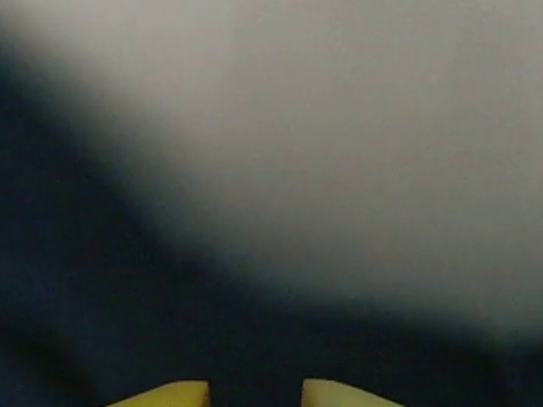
**What is the distance between the camera and pixel 30,175?
(A) 12 centimeters (B) 17 centimeters**
A

**What is the distance between the camera and pixel 342,16?
(A) 4 centimeters (B) 7 centimeters (C) 10 centimeters**
C

**What is the distance between the camera and pixel 415,386?
(A) 12 centimeters (B) 6 centimeters (C) 8 centimeters**
A

**What is the distance between the camera and pixel 535,185?
(A) 5 centimeters (B) 11 centimeters**
B

